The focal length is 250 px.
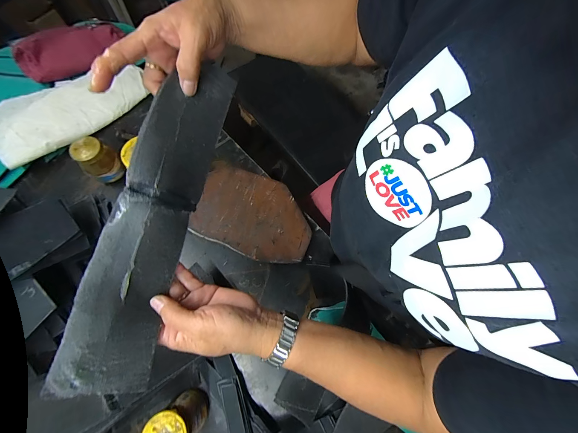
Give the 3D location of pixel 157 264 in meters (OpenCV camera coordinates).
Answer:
(-0.138, 0.051, 0.262)

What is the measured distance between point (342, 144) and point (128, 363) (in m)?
0.740

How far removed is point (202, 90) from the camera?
28.9 centimetres

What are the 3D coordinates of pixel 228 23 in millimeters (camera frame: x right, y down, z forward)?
(-69, -221, 288)

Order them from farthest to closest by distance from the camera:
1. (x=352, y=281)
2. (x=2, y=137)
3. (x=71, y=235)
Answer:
(x=2, y=137), (x=71, y=235), (x=352, y=281)

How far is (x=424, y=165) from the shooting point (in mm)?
206

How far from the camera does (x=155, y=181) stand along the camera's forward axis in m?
0.258

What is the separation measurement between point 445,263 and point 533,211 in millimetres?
65

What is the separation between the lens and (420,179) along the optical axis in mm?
213

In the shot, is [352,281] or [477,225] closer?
[477,225]

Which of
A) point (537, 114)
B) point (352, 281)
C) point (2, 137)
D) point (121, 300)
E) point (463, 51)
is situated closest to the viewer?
point (537, 114)

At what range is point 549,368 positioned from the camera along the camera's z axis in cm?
15.2

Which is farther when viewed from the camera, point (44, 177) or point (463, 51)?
point (44, 177)

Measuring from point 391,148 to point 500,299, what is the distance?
136mm

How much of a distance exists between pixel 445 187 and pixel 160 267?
27.8 centimetres

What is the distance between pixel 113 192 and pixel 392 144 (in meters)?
0.573

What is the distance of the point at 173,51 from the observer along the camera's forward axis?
27.4 centimetres

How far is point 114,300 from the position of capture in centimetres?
23.4

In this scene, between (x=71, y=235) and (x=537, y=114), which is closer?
(x=537, y=114)

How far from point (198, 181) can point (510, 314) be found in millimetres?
300

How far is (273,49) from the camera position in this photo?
0.330m

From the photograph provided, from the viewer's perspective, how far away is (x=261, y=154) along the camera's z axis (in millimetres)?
1308

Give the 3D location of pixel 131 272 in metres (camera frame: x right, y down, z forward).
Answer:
(-0.155, 0.055, 0.246)
